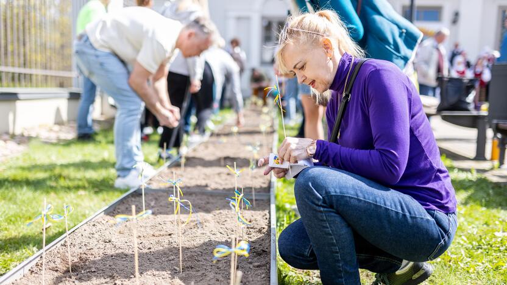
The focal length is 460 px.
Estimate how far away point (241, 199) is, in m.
2.230
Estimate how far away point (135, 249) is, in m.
1.759
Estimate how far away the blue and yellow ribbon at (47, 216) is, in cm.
204.0
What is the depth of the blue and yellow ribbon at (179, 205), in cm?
227.2
